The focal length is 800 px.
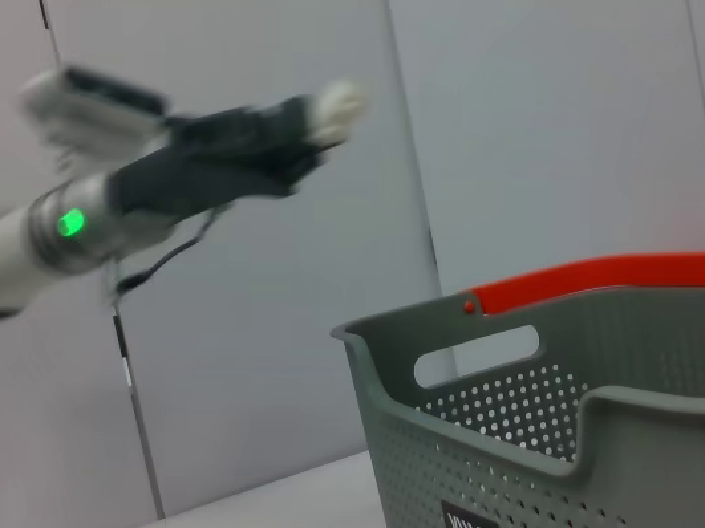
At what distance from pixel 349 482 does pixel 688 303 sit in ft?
1.31

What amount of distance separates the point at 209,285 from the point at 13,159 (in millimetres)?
230

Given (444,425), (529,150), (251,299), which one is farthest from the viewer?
(251,299)

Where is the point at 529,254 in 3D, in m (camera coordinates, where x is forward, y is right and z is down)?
(0.803, 0.176, -0.010)

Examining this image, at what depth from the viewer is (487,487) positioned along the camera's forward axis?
0.40 meters

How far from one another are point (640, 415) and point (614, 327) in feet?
1.22

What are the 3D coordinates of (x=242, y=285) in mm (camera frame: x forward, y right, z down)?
(875, -120, 24)

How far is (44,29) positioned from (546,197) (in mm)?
519

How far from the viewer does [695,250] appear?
62.1cm

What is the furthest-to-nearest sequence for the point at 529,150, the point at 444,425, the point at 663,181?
the point at 529,150, the point at 663,181, the point at 444,425

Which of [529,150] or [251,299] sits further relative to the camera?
[251,299]

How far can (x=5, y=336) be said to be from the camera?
794mm

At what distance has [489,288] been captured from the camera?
2.080ft

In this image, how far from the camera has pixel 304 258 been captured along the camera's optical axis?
900mm

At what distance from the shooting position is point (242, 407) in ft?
2.88

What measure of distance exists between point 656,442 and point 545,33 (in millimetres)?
519

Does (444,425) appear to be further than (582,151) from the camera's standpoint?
No

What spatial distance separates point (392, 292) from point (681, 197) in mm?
387

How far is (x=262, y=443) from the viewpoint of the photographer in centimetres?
88.8

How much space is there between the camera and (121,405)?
835mm

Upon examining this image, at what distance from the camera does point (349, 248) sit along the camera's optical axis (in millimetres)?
920

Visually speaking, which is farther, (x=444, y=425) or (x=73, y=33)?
(x=73, y=33)

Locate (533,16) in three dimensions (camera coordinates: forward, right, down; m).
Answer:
(0.735, 0.165, -0.226)
